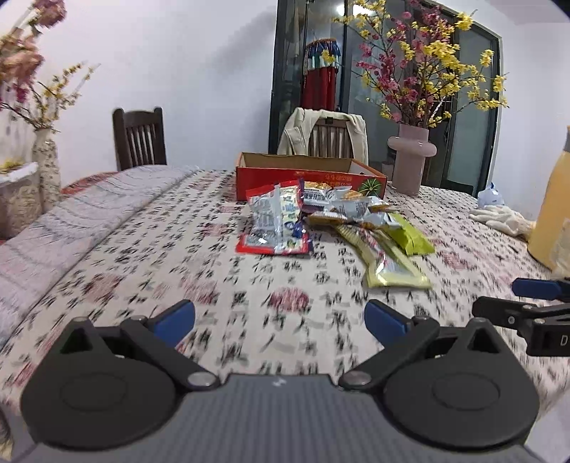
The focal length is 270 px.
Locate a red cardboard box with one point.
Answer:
(310, 175)

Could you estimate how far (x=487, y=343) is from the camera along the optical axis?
0.067 metres

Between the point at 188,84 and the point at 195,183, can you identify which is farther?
the point at 188,84

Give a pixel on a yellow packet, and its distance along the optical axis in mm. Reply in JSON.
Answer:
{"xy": [392, 265], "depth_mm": 309}

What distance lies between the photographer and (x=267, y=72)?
173.7 cm

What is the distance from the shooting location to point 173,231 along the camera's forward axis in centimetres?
37.8

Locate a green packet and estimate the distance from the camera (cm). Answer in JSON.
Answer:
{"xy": [410, 233], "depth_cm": 37.5}

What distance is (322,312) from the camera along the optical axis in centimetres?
24.6

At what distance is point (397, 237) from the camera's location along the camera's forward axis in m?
0.376

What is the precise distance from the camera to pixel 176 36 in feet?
3.758

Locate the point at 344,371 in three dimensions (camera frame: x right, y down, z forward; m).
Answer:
(0.050, 0.104, 0.183)

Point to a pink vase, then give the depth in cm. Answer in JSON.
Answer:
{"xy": [412, 160], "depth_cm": 64.7}

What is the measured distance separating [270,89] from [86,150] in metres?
1.504

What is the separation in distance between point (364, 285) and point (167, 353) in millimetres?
256

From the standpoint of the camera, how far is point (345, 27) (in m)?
1.625

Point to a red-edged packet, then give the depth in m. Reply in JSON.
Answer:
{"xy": [274, 228], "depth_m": 0.353}

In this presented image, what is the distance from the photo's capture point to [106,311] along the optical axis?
21.4cm

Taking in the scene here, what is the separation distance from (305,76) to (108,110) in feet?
3.728

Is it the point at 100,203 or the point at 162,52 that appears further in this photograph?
the point at 162,52

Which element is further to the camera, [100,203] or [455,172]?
[455,172]

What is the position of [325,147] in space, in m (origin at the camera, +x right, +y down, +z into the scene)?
(0.249, -0.494, 1.408)

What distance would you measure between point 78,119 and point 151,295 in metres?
0.737
